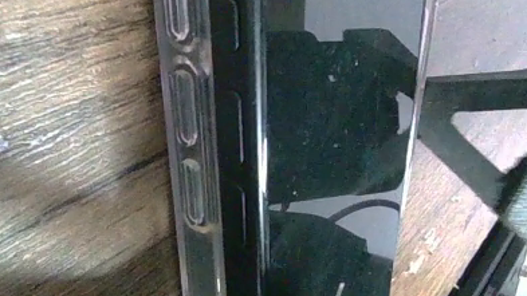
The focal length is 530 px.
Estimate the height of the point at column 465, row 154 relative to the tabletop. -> Its height is 0.8 inches.
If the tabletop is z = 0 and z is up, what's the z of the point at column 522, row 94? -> It's 1.1 inches up.
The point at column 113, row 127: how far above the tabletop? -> Its height is 0.0 inches.
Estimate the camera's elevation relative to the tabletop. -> It's 2.3 inches up.
